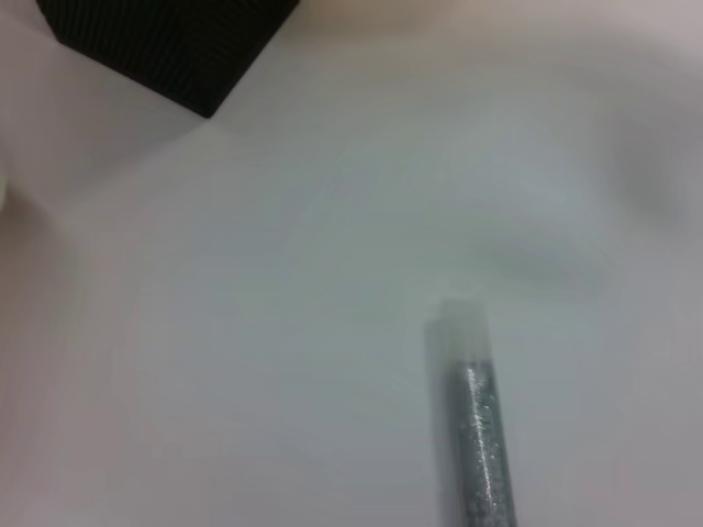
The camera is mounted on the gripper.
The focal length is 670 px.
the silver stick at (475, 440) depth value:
7.9 in
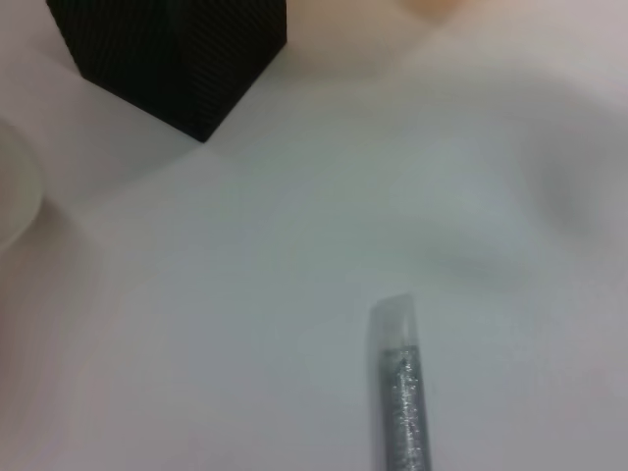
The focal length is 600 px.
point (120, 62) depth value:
9.7 in
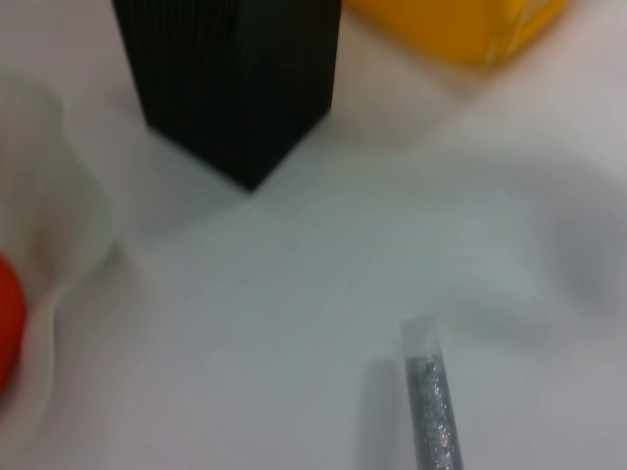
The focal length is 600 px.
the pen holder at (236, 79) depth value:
9.2 in
